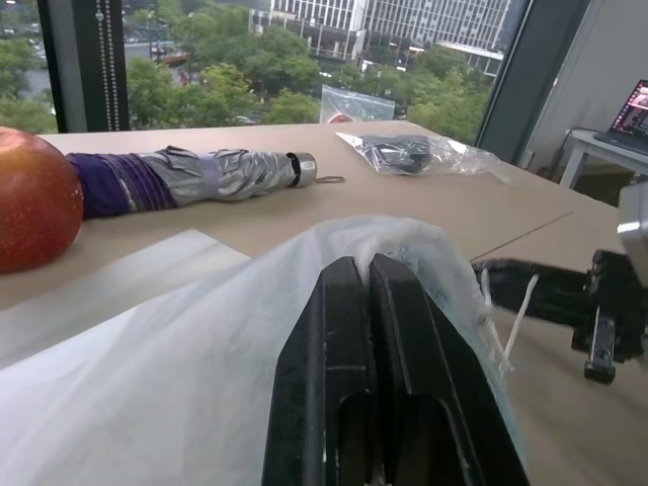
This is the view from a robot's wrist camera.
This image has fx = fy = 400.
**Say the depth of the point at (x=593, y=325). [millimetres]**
Depth: 208 millimetres.

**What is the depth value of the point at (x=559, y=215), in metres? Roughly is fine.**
It's 0.52 metres away.

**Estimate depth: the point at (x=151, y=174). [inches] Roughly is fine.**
12 inches from the camera.

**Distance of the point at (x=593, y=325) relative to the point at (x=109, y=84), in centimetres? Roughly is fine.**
I'd say 78 centimetres.

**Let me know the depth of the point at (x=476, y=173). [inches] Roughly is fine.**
The camera is 24 inches from the point at (x=476, y=173).

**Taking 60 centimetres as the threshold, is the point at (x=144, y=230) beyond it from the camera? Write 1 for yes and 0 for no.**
0

